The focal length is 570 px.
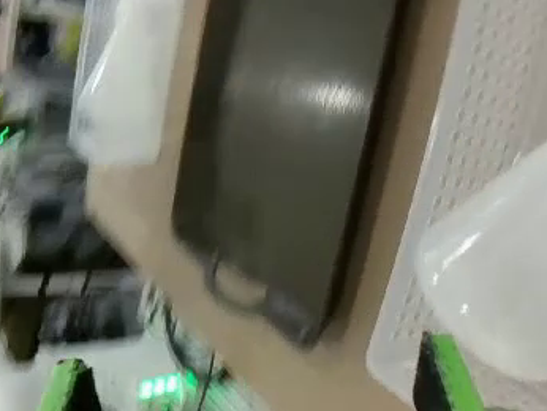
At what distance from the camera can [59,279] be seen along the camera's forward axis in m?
2.883

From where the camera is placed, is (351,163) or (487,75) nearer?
(487,75)

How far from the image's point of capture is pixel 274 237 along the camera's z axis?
0.542 meters

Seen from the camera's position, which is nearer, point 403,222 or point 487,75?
point 487,75

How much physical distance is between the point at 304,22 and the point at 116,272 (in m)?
2.659

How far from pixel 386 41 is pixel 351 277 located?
0.187m

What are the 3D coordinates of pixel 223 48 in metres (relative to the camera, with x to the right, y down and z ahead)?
(-0.053, -0.171, 0.606)

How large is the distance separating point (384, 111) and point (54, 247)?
9.244ft

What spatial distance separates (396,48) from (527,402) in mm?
267

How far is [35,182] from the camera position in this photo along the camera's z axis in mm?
2523

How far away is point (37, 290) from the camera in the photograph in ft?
9.221

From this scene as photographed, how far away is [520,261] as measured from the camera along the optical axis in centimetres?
26.8

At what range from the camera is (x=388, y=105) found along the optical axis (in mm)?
428

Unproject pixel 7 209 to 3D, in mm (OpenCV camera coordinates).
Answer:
(-1267, 11, 2534)

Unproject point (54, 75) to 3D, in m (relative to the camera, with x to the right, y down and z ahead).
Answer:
(-1.044, -0.635, 2.572)

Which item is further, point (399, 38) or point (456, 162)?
point (399, 38)

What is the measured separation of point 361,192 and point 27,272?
2751mm

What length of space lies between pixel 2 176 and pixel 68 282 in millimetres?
731

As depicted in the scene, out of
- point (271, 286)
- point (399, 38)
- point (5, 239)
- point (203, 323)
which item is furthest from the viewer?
point (5, 239)

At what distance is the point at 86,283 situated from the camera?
2.932 metres

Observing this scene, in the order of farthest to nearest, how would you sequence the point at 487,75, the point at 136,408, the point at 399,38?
the point at 136,408 > the point at 399,38 > the point at 487,75

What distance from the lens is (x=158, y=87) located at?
72.9cm

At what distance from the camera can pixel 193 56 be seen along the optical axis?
686 mm
